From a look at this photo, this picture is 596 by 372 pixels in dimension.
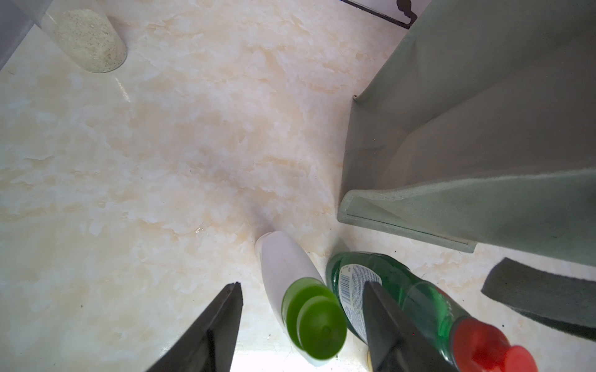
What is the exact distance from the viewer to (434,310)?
0.458 feet

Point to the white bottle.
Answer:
(280, 257)

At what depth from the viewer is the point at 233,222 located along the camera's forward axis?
0.277m

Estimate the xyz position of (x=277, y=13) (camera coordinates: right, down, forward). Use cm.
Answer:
(-4.1, -27.8, 37.4)

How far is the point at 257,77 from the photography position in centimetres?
33.5

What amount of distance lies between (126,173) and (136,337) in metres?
0.176

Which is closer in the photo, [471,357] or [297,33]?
[471,357]

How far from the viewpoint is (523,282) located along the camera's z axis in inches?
5.83

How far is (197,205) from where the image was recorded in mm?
271

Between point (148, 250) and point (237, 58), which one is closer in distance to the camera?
point (148, 250)

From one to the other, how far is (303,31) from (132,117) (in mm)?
306

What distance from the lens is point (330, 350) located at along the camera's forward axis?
3.60 inches

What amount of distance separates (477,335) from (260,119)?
30.7 cm

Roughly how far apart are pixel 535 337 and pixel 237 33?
687 mm

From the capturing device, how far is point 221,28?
34.0 centimetres

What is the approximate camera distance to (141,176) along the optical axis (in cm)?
26.3

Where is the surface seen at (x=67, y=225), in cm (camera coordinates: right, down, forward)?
(-26.3, 5.0, 23.5)

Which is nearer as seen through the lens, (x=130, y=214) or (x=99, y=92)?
(x=130, y=214)
